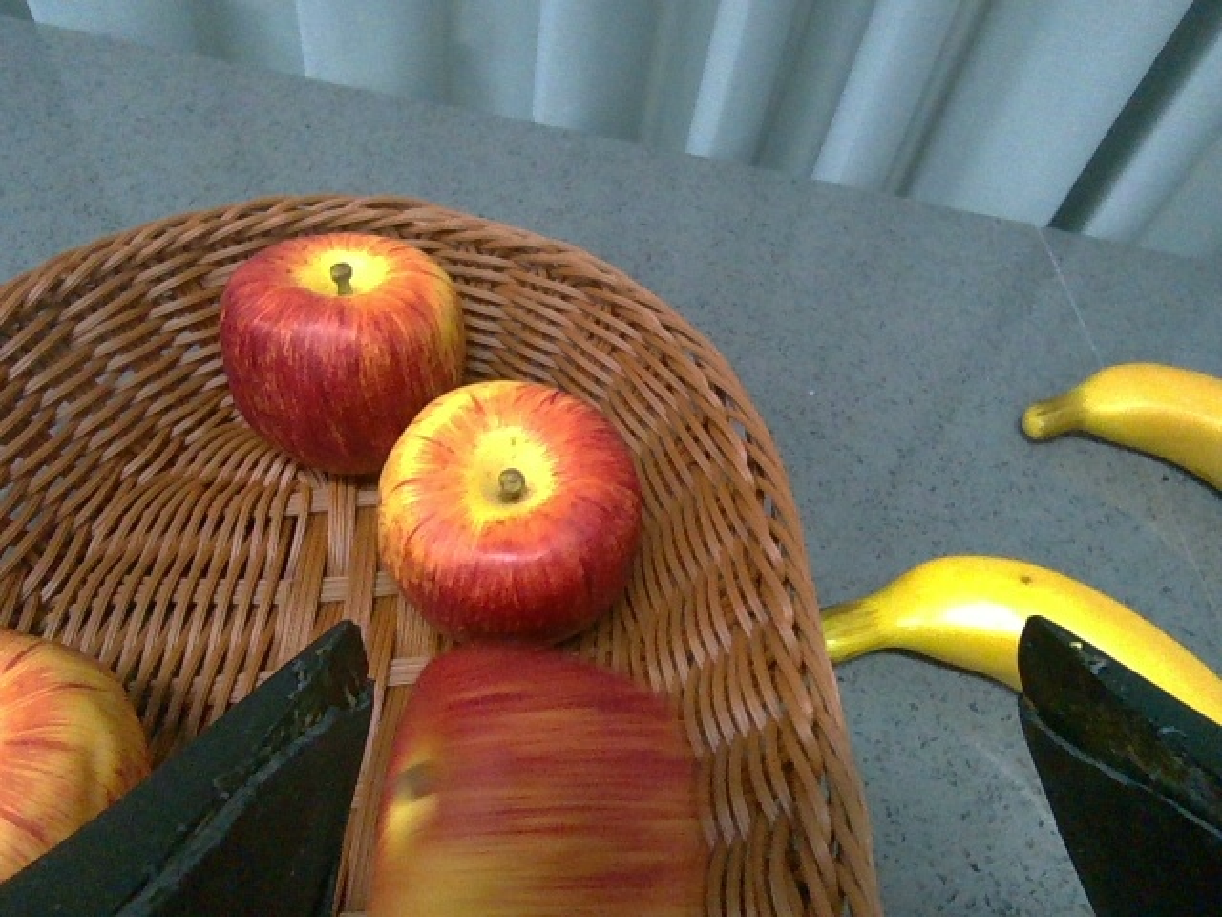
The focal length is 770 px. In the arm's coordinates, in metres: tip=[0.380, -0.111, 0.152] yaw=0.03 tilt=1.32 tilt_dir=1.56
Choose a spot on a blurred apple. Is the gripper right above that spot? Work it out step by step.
Blurred apple: pixel (537, 791)
Spot straight below the gripper: (555, 910)
Offset right in the picture ≈ -0.012 m
Offset up in the picture ≈ 0.004 m
Picture right, in the arm's axes = (cos(yaw), sin(yaw)) = (cos(0.03), sin(0.03)) = (1.000, 0.030)
Picture up, in the arm's axes = (-sin(yaw), cos(yaw)) = (-0.030, 1.000)
Move = offset right * picture right + offset up * picture up = -0.012 * (1.000, 0.030) + 0.004 * (-0.030, 1.000) = (-0.012, 0.004) m
New position = tip + move = (0.380, -0.111) + (-0.012, 0.004) = (0.368, -0.107) m
Distance to move = sqrt((-0.012)^2 + 0.004^2) = 0.013 m
Lined up (within 0.02 m)? 0.013 < 0.02, so yes
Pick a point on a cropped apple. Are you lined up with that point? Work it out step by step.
Cropped apple: pixel (58, 747)
Spot straight below the gripper: (555, 910)
Offset right in the picture ≈ -0.099 m
Offset up in the picture ≈ 0.004 m
Picture right, in the arm's axes = (cos(yaw), sin(yaw)) = (cos(0.03), sin(0.03)) = (1.000, 0.030)
Picture up, in the arm's axes = (-sin(yaw), cos(yaw)) = (-0.030, 1.000)
Move = offset right * picture right + offset up * picture up = -0.099 * (1.000, 0.030) + 0.004 * (-0.030, 1.000) = (-0.099, 0.001) m
New position = tip + move = (0.380, -0.111) + (-0.099, 0.001) = (0.281, -0.110) m
Distance to move = sqrt((-0.099)^2 + 0.001^2) = 0.099 m
Lined up (within 0.02 m)? 0.099 >= 0.02, so no
